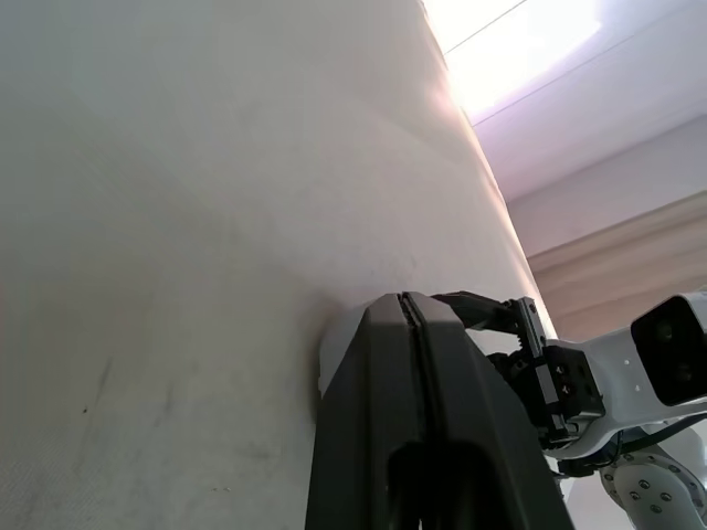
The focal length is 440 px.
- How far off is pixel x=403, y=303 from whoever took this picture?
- Seen from the camera, pixel x=403, y=303 lies at a depth of 9.2 cm.
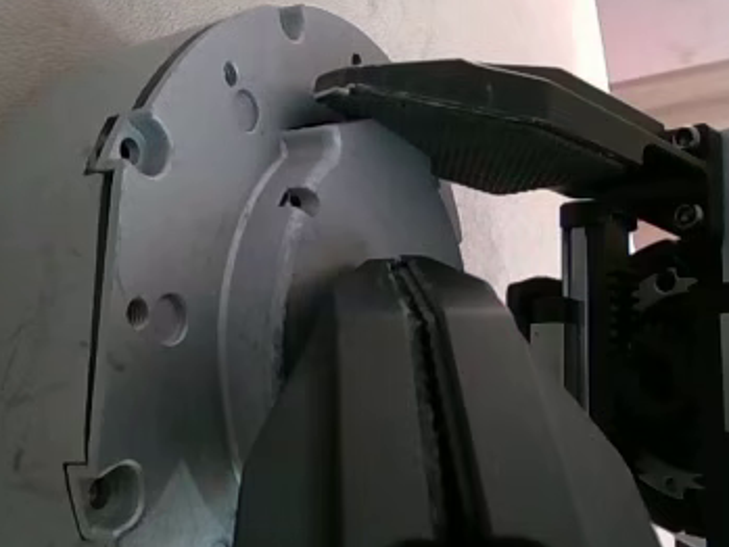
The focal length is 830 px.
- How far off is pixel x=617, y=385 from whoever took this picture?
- Seen from the camera, pixel x=617, y=385 lies at a depth of 15.4 cm.
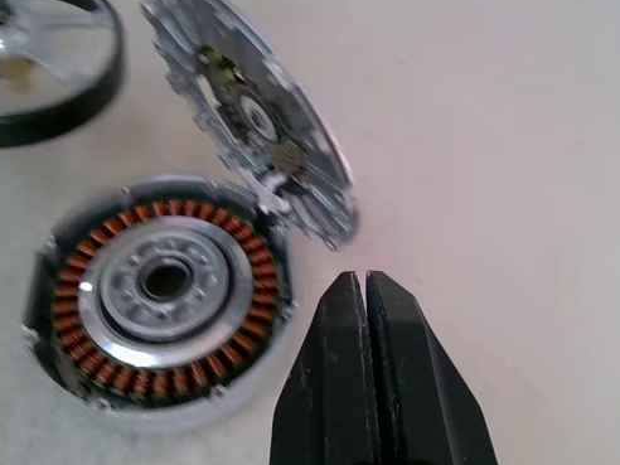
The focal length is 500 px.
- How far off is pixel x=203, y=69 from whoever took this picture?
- Seen from the camera, pixel x=203, y=69 lies at a depth of 15.3 cm.
